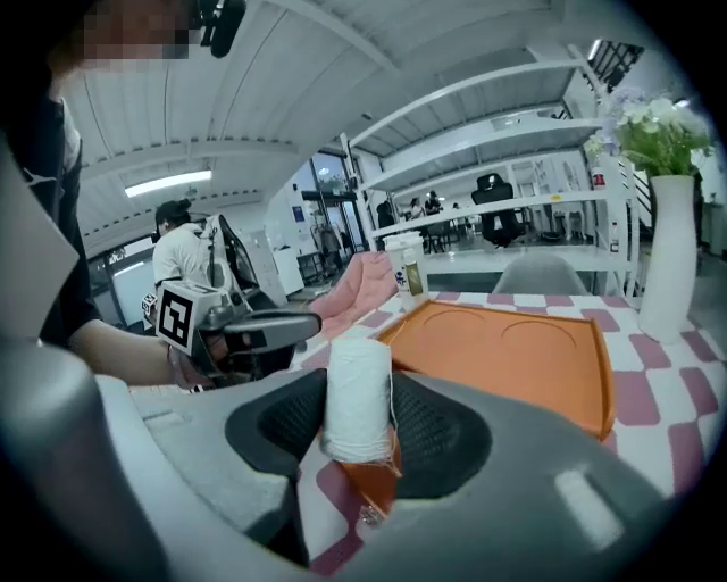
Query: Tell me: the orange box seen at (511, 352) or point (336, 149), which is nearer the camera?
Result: the orange box seen at (511, 352)
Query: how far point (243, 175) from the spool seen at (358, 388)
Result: 4.0 m
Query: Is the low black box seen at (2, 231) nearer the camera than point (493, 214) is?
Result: can't see any low black box
